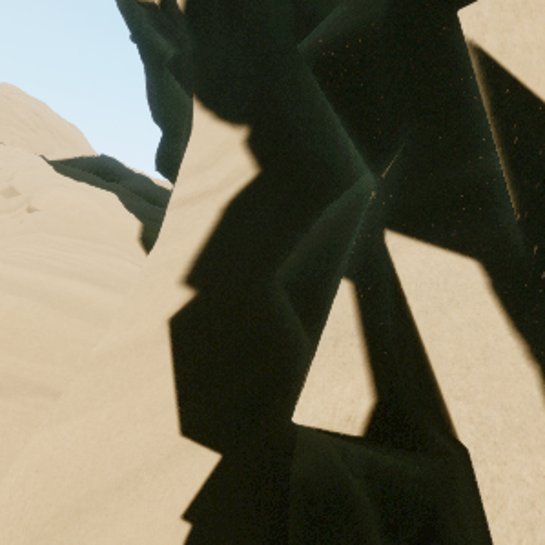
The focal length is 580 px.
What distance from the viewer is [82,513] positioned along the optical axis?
4271mm

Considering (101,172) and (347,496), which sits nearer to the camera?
(347,496)

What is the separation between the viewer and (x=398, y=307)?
1.65 metres

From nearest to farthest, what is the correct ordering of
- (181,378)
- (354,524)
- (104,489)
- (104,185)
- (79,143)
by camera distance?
(354,524) < (104,489) < (181,378) < (104,185) < (79,143)

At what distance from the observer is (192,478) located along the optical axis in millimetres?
4297

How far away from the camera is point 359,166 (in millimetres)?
5498

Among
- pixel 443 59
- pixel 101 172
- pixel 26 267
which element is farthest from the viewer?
pixel 101 172

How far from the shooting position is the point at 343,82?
2.72m

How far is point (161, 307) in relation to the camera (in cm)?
568

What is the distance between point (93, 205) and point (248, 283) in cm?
674

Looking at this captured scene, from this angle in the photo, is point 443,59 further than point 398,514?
Yes

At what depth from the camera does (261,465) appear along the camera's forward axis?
424cm

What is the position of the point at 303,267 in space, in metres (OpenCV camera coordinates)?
(0.20, -0.03, 3.38)

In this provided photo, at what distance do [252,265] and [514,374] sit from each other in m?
4.62

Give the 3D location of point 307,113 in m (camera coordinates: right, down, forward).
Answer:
(0.44, -1.82, 6.82)

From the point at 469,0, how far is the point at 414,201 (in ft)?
5.07

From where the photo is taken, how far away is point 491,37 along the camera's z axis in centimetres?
132

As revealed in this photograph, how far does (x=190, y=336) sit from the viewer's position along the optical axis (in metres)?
5.32

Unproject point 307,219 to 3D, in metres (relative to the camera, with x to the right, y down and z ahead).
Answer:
(0.40, -0.55, 6.14)

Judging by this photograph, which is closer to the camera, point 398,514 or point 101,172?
point 398,514

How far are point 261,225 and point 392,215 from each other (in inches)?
174

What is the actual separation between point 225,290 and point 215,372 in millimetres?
965

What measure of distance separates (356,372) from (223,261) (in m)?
4.40
